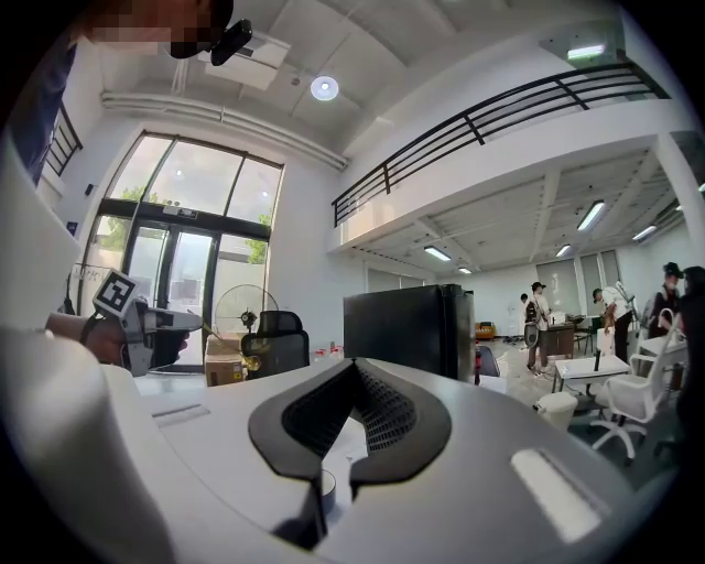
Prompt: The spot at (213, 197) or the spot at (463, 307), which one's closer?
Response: the spot at (463, 307)

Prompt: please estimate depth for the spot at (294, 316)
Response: 1.13 m

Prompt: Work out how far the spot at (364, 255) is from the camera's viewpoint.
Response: 4.11 m

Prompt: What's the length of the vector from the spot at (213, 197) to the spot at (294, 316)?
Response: 3.11 m

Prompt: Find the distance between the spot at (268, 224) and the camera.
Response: 2.99 m

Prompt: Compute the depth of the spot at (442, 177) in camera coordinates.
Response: 1.65 m

